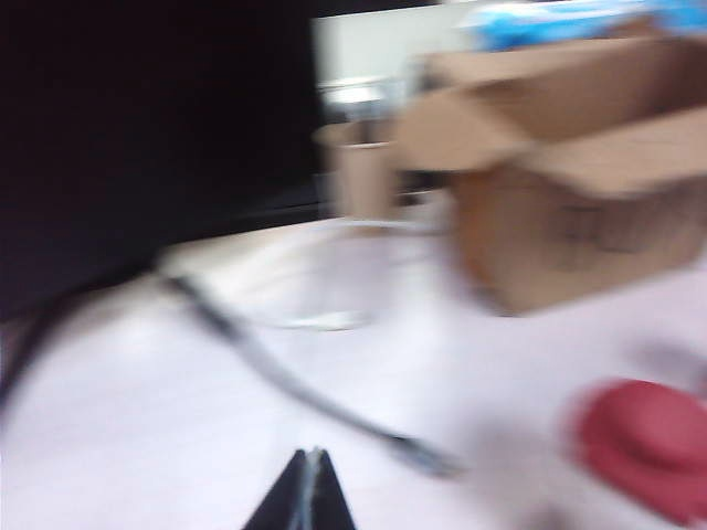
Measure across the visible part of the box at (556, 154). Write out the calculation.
Real span ≈ 19.2 cm
Edge pixels: (546, 47), (571, 298)
Span in pixels = √((571 - 546)² + (298 - 47)²) = 252 px
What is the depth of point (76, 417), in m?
0.305
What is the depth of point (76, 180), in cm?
31.9
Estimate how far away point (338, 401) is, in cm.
30.0
